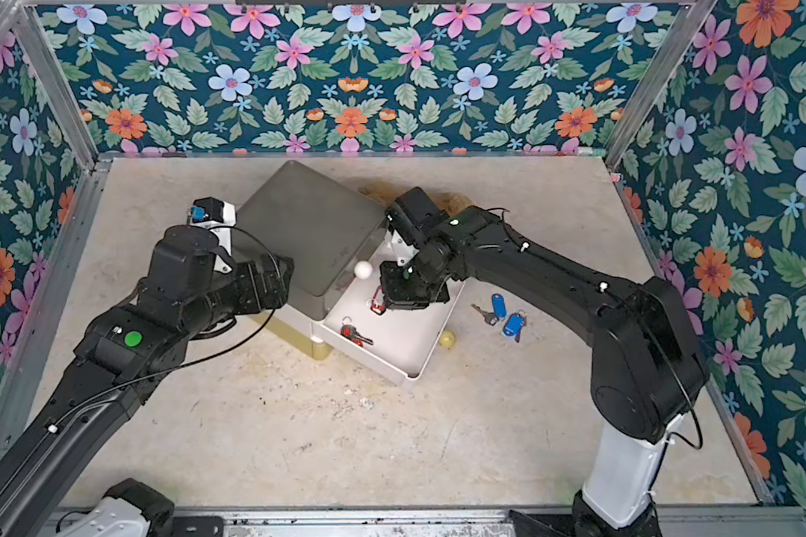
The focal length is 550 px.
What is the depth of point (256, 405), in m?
0.881
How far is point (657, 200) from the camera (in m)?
1.116
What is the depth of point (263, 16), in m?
1.010
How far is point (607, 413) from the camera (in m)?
0.530
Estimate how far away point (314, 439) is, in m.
0.850
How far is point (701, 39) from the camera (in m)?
0.990
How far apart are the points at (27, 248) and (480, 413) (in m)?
0.875
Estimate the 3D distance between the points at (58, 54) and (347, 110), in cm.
58.7
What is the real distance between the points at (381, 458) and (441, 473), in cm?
9.1
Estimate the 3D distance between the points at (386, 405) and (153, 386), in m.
0.468
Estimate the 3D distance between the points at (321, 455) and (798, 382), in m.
0.708
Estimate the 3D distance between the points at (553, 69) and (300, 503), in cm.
91.7
